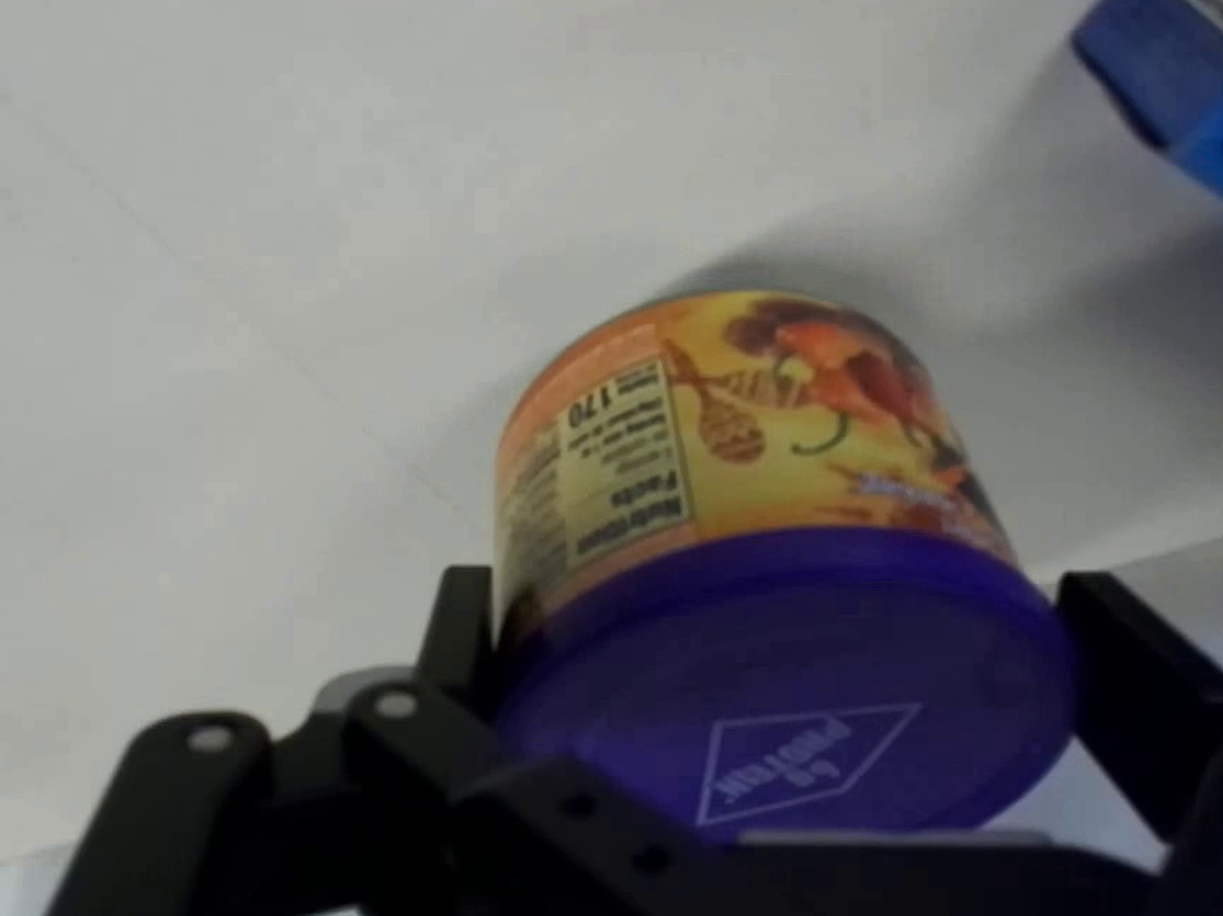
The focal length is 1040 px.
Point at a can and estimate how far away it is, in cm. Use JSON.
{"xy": [786, 549], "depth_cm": 12.7}
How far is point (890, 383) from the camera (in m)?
0.157
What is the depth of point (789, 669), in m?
0.136
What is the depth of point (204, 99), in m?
0.170
